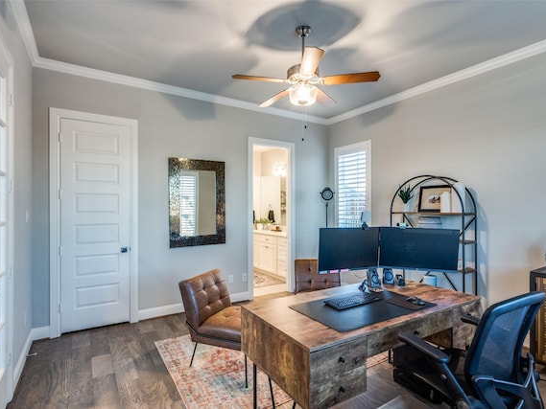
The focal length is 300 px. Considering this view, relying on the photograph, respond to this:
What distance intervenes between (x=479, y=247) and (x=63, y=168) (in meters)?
4.52

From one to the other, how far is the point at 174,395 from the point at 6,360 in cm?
116

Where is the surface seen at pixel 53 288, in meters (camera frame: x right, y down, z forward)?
(-2.30, 0.89, 3.08)

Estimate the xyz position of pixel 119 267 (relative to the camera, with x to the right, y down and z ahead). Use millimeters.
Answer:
(-1773, 731, 3416)

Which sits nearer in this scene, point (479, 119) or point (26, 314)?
point (26, 314)

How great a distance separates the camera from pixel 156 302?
145 inches

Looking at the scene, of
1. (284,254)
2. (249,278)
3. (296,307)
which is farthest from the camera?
(284,254)

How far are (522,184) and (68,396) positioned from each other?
4.31m

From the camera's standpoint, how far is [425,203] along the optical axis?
12.3 feet

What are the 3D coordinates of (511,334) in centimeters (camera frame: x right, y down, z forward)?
(115, 63, 149)

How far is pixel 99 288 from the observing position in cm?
332

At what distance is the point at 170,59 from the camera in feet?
10.0

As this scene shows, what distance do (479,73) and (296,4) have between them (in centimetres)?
229

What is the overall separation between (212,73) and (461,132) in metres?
2.88

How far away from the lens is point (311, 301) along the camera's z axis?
6.81ft

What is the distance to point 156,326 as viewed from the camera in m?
3.42

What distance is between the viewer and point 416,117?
154 inches

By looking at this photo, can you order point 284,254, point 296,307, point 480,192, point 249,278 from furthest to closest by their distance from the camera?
point 284,254
point 249,278
point 480,192
point 296,307

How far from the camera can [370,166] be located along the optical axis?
4.50m

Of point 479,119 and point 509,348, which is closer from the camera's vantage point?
point 509,348

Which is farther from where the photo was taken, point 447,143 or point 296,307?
point 447,143

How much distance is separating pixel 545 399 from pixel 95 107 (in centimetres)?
479

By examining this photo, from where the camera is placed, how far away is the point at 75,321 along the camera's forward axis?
3205mm
